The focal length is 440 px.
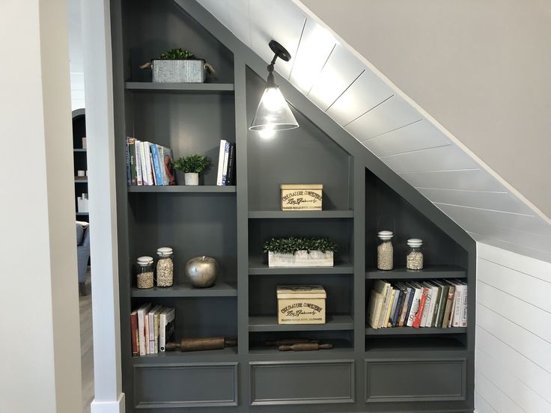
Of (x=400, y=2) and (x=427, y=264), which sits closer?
(x=400, y=2)

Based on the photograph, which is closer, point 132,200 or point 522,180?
point 522,180

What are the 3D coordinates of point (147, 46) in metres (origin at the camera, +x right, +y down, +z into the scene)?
(-0.76, -0.95, 2.59)

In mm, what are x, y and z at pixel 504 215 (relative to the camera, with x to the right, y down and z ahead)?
(953, 36, 1816)

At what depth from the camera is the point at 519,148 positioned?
1436 millimetres

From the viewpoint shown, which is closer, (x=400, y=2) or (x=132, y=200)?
(x=400, y=2)

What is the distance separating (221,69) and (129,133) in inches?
26.0

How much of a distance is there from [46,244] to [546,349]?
6.56 ft

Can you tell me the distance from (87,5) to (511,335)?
2.71 metres

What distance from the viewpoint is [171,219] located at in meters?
2.67

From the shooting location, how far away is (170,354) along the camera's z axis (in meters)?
2.49

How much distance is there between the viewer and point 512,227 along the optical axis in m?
1.88

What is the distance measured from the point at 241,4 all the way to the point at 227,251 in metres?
1.42

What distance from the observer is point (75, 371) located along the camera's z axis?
125 cm

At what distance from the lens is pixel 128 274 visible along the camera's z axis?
2430 millimetres

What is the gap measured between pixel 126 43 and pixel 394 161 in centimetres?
164

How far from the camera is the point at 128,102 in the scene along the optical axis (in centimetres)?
247

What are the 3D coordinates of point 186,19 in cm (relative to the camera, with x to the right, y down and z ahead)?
(-53, -111, 258)

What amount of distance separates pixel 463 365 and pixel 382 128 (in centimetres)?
155

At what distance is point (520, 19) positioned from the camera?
53.6 inches

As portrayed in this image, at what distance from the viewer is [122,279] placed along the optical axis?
2424mm
